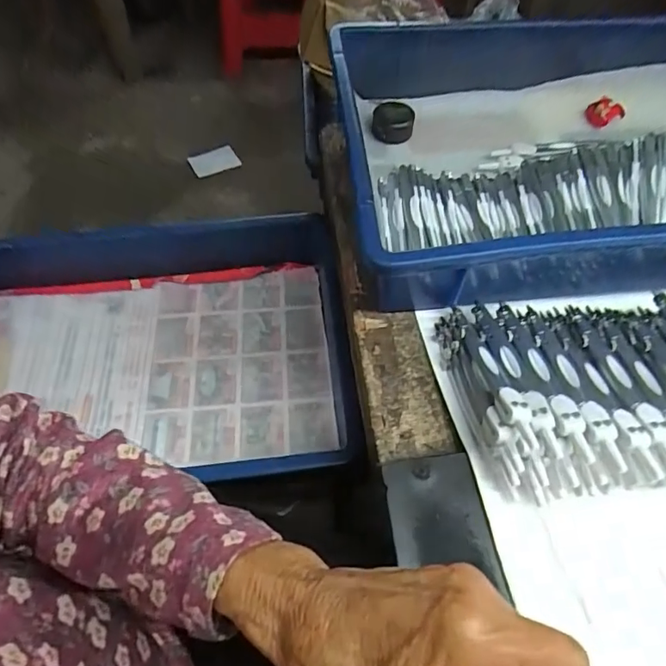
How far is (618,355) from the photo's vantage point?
0.322 meters

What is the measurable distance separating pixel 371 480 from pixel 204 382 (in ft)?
0.722

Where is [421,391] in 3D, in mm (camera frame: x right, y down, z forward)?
(60, 39, 340)

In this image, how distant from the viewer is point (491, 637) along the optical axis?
0.522 ft

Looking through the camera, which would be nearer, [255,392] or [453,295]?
[453,295]

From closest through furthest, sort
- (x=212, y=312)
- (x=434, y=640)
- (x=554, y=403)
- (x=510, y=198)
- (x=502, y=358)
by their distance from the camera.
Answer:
1. (x=434, y=640)
2. (x=554, y=403)
3. (x=502, y=358)
4. (x=510, y=198)
5. (x=212, y=312)

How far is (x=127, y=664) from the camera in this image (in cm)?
24.9

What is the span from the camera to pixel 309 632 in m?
0.176

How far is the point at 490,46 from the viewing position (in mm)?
538

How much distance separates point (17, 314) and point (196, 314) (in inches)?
8.22

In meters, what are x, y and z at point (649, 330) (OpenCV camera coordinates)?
(0.212, -0.001, 0.337)

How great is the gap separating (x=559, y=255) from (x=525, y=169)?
11.4cm

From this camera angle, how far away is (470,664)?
15.7 cm

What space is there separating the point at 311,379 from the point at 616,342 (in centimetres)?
29.4

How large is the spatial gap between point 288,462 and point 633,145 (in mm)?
371

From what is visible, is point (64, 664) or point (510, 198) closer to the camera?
point (64, 664)

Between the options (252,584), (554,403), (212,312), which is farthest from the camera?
(212,312)

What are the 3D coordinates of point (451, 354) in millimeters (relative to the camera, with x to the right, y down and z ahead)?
(80, 15, 342)

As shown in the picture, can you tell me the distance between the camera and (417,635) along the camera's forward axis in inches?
6.44

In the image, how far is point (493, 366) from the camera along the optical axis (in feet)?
1.036

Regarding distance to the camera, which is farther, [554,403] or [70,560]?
[554,403]

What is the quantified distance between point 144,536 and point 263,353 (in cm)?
34.9

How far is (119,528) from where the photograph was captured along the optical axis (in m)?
0.227
